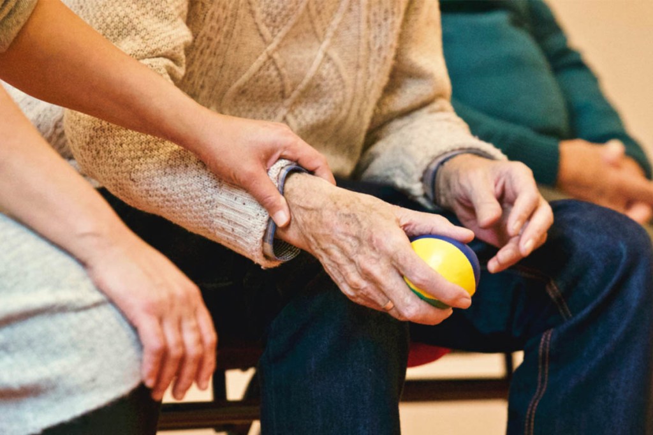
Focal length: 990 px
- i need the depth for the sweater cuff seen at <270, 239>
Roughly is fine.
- 86 cm
